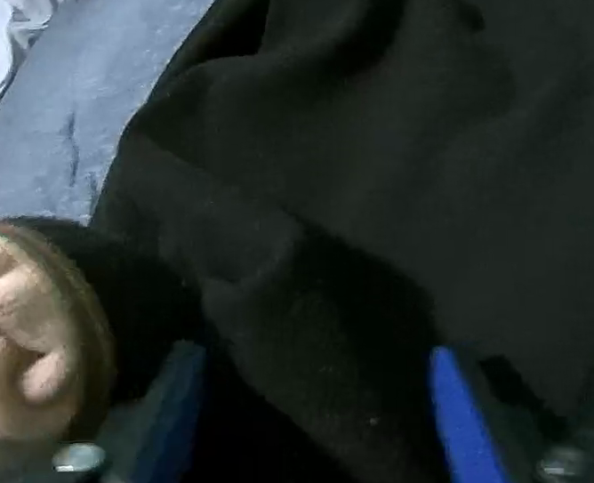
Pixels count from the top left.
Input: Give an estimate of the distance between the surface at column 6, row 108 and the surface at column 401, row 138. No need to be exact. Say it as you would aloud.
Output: Ninety-nine centimetres.
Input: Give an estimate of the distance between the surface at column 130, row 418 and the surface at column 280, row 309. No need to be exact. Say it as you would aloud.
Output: Five centimetres.
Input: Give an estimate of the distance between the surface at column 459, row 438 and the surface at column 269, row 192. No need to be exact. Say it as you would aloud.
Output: Eleven centimetres.
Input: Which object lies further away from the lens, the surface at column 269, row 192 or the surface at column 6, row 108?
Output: The surface at column 6, row 108.
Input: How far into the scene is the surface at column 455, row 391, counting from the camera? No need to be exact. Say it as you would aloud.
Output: Ten centimetres.
